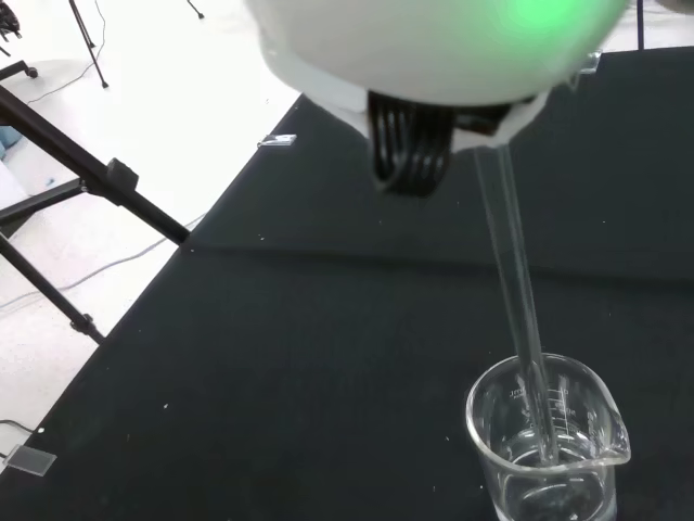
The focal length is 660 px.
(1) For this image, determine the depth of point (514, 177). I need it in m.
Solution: 0.61 m
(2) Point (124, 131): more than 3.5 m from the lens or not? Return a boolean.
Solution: False
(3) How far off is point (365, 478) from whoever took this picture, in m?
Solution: 0.43 m
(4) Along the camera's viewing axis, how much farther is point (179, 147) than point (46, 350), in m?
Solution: 0.69 m
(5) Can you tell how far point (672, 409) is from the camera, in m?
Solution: 0.41 m
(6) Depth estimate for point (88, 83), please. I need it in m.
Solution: 3.27 m
